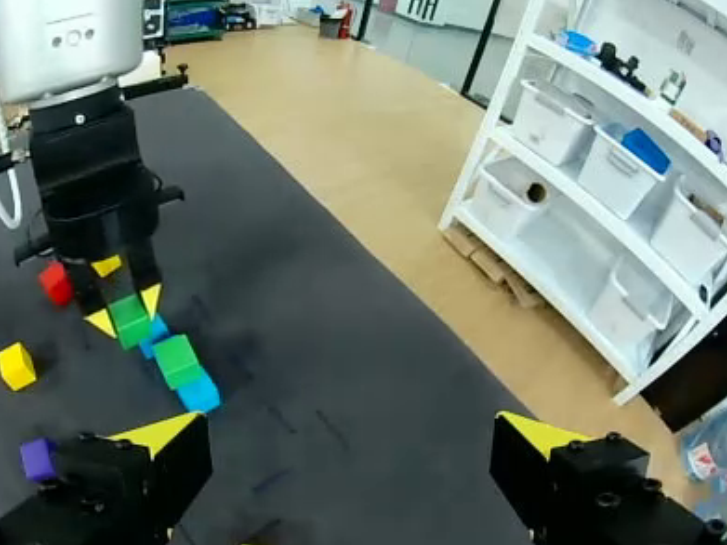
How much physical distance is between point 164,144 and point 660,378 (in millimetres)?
1762

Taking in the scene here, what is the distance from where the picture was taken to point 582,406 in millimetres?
1232

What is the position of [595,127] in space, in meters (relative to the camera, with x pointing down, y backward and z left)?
(-0.484, -1.073, -0.766)

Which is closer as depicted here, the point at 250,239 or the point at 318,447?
the point at 318,447

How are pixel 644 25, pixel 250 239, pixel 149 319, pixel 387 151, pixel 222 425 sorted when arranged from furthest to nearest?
pixel 387 151 → pixel 644 25 → pixel 250 239 → pixel 222 425 → pixel 149 319

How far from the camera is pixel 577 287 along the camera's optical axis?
1.423m

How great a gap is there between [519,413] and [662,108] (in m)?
1.178

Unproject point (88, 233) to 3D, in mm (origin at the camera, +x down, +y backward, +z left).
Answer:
(-21, -164, 140)

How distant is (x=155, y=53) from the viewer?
5.784ft

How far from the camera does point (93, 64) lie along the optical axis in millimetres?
147

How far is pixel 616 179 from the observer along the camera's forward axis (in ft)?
3.521

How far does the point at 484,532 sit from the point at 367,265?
13.01 inches

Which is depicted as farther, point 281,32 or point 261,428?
point 281,32

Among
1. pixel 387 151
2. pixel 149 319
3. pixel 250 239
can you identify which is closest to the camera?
pixel 149 319

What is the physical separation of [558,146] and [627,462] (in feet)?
4.540

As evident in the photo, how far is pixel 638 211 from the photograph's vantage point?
3.894 feet

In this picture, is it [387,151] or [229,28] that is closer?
[387,151]

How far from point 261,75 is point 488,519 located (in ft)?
9.433

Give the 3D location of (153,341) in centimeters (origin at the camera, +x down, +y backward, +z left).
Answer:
(6.2, -31.9, 19.2)

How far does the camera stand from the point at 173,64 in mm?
2417

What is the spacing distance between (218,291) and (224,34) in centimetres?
349.3

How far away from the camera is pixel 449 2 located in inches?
108.88

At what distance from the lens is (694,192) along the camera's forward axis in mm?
1138
